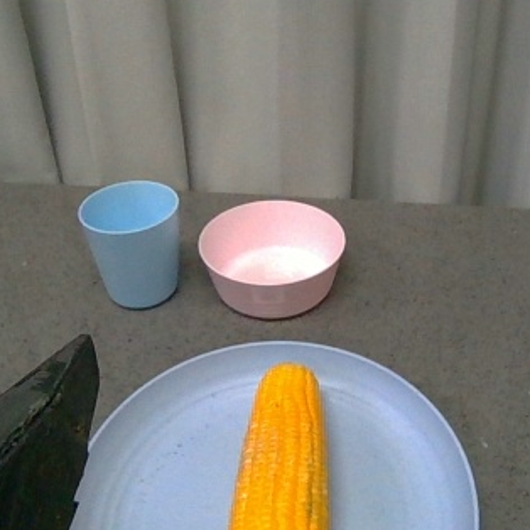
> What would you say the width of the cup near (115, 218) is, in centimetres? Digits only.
6.8
